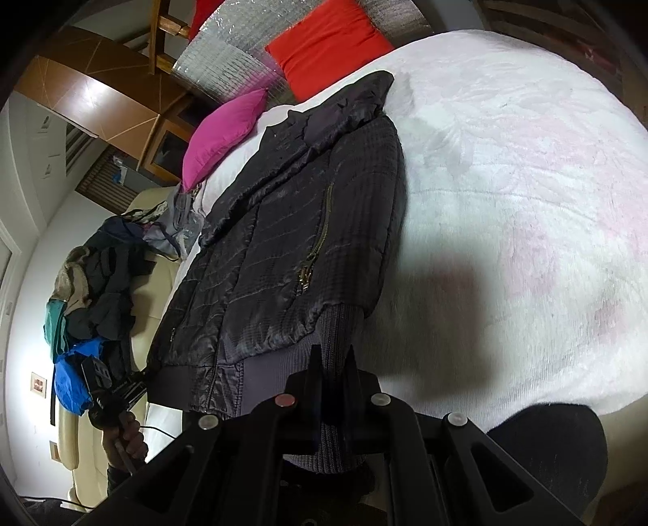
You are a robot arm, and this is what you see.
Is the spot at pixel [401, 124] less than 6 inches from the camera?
no
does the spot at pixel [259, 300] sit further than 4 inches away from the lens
yes
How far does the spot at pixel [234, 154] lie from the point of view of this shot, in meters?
0.686 meters
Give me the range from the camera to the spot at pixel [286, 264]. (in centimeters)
24.4 centimeters
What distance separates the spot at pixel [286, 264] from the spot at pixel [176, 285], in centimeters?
75.3 centimeters
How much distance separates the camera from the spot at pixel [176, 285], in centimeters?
79.2 centimeters
